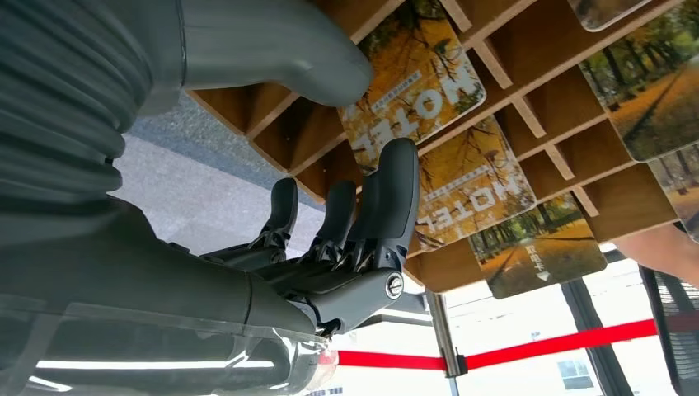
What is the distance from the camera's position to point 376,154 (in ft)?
0.40

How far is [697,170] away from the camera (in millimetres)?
123
